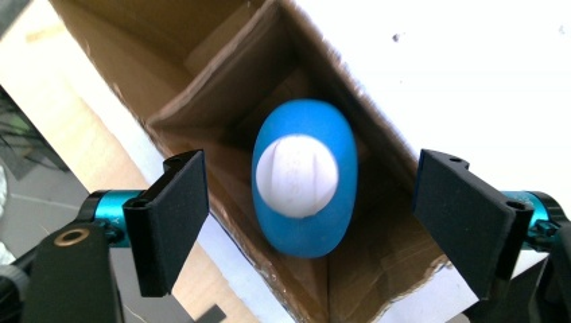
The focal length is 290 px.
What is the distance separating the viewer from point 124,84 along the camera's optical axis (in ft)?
0.539

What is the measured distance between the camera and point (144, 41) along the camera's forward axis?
249 mm

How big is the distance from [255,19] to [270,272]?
12.9 cm

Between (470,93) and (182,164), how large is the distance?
0.292 m

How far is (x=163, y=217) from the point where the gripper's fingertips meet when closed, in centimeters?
5.8

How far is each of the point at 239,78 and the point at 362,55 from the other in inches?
6.18

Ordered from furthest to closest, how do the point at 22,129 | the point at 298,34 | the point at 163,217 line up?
the point at 22,129, the point at 298,34, the point at 163,217

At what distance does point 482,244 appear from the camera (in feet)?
0.241

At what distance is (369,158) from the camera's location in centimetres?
29.2

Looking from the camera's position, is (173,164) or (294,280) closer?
(173,164)

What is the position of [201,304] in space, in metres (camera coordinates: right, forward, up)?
(-0.104, 0.358, -0.176)

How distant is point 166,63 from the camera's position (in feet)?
0.854

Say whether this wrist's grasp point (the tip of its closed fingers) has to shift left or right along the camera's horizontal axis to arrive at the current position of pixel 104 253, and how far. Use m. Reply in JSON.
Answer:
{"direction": "left", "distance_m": 0.046}

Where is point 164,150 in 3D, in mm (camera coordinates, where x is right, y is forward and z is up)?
(-63, 151, 6)

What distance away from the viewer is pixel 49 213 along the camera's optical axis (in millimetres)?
1162

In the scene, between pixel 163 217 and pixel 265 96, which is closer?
pixel 163 217

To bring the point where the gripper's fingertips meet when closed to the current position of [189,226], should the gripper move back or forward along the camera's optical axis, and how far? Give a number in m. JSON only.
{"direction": "back", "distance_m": 0.024}

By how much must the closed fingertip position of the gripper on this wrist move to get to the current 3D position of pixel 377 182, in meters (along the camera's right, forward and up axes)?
(0.082, 0.179, -0.013)

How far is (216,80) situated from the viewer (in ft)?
0.528

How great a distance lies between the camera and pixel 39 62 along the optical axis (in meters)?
0.366

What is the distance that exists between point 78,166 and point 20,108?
0.358 ft

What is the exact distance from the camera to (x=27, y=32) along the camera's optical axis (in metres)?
0.365

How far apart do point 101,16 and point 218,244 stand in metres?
0.243

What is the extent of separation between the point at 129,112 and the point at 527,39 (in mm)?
339

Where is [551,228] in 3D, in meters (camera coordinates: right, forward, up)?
(0.065, 0.071, -0.016)

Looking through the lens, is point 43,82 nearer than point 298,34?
No

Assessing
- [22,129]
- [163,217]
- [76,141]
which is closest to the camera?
[163,217]
